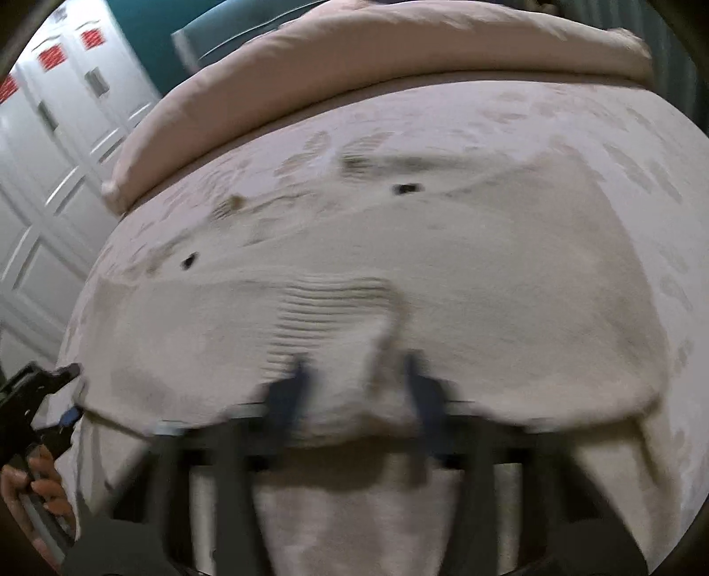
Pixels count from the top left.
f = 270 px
**Question:** Which of point (x=392, y=412) and point (x=479, y=215) is the camera farther from?
**Answer:** Depth comparison of point (x=392, y=412) and point (x=479, y=215): the farther is point (x=479, y=215).

**Question:** How much farther than point (x=502, y=371) is point (x=372, y=117) from the camera in meters?
**Answer:** The camera's distance to point (x=372, y=117) is greater than its distance to point (x=502, y=371) by 0.189 m.

**Question:** Give the 3D distance separating point (x=502, y=371) and point (x=372, y=117). Use meters.
**Answer:** A string stretched from point (x=502, y=371) to point (x=372, y=117) would measure 0.330 m.

**Question:** Give the depth of point (x=142, y=377) relative to the camera. Use meters.
**Answer:** The distance from the camera to point (x=142, y=377) is 0.170 m.

**Question:** How much distance separates the camera from point (x=288, y=117) in meters?
**Answer:** Point (x=288, y=117) has a depth from the camera of 0.414 m.

